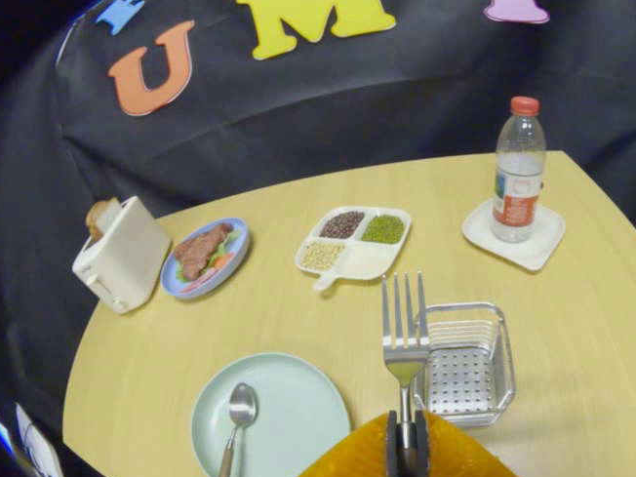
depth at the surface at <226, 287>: 501 mm
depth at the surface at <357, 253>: 444 mm
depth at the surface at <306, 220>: 578 mm
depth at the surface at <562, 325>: 250 mm
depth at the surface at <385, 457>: 82 mm
